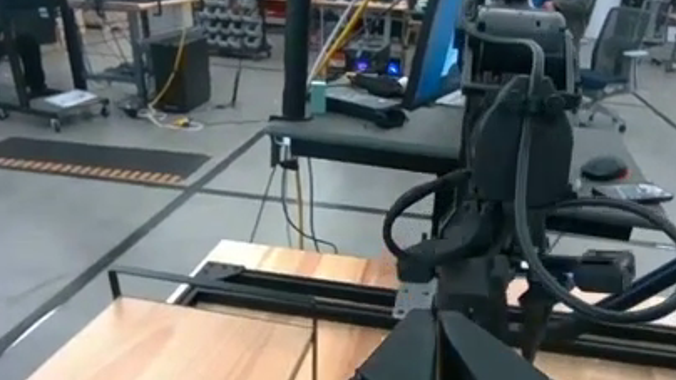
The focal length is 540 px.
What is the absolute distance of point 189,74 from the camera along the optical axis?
422.3 centimetres

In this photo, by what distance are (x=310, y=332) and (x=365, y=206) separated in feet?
8.026

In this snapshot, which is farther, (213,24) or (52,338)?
(213,24)

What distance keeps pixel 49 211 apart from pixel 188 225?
0.697 meters

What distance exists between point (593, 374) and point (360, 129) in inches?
23.64

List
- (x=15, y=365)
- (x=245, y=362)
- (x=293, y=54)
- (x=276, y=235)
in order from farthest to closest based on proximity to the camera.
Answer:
(x=276, y=235), (x=15, y=365), (x=293, y=54), (x=245, y=362)

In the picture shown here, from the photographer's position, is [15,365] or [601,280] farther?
[15,365]

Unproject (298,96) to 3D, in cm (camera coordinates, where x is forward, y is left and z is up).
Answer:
(100.7, 6.8, 16.7)

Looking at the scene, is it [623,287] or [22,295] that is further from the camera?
[22,295]

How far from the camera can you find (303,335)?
480 mm

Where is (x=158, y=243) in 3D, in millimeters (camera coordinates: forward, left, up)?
(2516, 807, -248)

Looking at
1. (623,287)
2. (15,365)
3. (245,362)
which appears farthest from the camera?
(15,365)

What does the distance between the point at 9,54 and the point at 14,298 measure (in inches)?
93.92

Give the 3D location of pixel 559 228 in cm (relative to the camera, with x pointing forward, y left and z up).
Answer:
(94.2, -40.0, -6.9)

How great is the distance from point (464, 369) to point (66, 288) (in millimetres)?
2379

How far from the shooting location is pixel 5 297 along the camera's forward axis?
2119mm

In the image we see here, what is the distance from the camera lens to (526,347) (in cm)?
41.5

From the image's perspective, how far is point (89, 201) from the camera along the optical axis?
287.6 centimetres

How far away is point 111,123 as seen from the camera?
4048 mm

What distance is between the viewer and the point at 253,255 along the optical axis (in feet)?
2.845

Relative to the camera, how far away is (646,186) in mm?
1026

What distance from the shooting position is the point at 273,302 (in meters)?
0.735

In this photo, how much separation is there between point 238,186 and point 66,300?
1192mm
